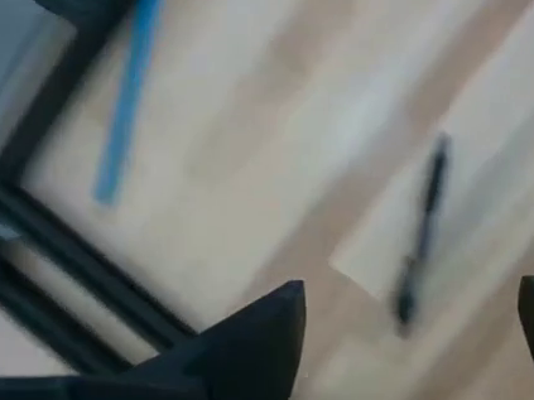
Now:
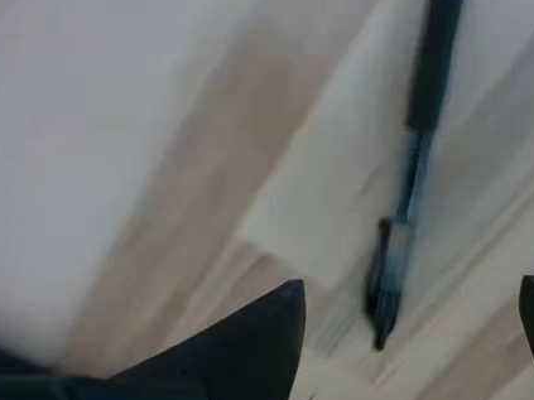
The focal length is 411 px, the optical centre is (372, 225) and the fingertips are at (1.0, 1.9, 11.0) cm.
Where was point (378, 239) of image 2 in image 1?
[407, 267]
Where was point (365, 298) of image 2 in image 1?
[397, 303]
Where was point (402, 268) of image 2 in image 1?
[418, 285]
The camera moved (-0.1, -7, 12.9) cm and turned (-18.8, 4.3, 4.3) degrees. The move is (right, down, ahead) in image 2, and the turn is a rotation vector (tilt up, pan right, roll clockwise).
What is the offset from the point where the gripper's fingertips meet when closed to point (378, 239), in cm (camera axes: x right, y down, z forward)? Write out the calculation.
Same point in image 1: (407, 267)
Lens distortion: small
Corrected for the turn = (407, 267) rotated by (18.8, -4.3, -4.3) degrees = (374, 129)
Parallax in y = 129 - 239 = -110 px
Pixels from centre = 129 - 225 = -96 px
Depth = (focal length * move down - pixels from centre * move ahead) / parallax = (411 * (-7) - (-96) * 12.9) / (-110) = (-2877 - (-1238.4)) / (-110) = -1638.6 / (-110) = 14.9 cm
Right of the camera = (x - centre x) * depth / focal length = (378 - 372) * 14.9 / 411 = 0.2 cm
Down from the camera = (y - centre y) * depth / focal length = (239 - 225) * 14.9 / 411 = 0.5 cm
Offset = (right, down, depth) - fingertips = (0.2, 0.5, 14.9) - (1.0, 1.9, 11.0) = (-0.8, -1.4, 3.9) cm
Would the fingertips close on that exact spot? no
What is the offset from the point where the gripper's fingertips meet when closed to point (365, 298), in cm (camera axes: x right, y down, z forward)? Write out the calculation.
Same point in image 1: (397, 303)
Lens distortion: small
Corrected for the turn = (397, 303) rotated by (18.8, -4.3, -4.3) degrees = (366, 166)
Parallax in y = 166 - 298 = -132 px
Pixels from centre = 166 - 225 = -59 px
Depth = (focal length * move down - pixels from centre * move ahead) / parallax = (411 * (-7) - (-59) * 12.9) / (-132) = (-2877 - (-761.1)) / (-132) = -2115.9 / (-132) = 16.0 cm
Right of the camera = (x - centre x) * depth / focal length = (365 - 372) * 16.0 / 411 = -0.3 cm
Down from the camera = (y - centre y) * depth / focal length = (298 - 225) * 16.0 / 411 = 2.8 cm
Offset = (right, down, depth) - fingertips = (-0.3, 2.8, 16.0) - (1.0, 1.9, 11.0) = (-1.3, 0.9, 5.0) cm
Would the fingertips close on that exact spot? no
